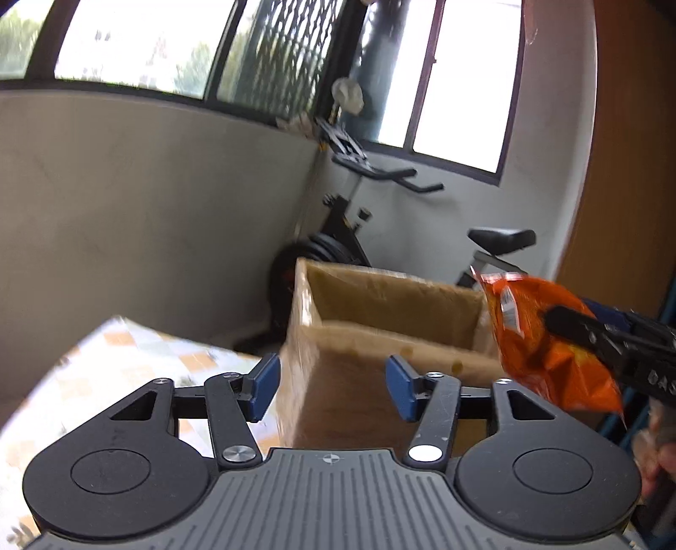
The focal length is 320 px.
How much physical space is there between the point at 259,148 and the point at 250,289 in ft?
2.20

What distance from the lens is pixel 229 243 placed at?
130.3 cm

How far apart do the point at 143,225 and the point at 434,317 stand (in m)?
0.98

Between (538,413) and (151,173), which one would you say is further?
(151,173)

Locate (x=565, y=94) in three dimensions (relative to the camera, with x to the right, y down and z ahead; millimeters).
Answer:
(974, -794, 859)

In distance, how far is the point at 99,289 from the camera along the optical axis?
2.857 ft

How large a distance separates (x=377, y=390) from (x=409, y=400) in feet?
0.44

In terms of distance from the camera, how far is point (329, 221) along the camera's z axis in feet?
4.12

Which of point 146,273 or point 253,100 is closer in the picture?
point 146,273

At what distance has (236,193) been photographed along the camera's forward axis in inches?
48.56

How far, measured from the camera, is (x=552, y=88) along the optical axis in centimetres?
89.5

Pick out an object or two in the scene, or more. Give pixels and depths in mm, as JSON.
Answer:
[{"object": "open cardboard box", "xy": [380, 296], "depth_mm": 414}]

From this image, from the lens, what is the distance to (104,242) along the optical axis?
83.6 cm

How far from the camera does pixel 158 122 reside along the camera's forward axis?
827 millimetres

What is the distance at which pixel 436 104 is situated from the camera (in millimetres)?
1315

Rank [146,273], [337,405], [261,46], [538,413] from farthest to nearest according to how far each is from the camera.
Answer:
[261,46]
[146,273]
[337,405]
[538,413]

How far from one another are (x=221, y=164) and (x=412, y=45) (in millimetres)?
1219

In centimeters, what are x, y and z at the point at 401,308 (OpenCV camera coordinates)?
(9.4, 3.1, 42.2)
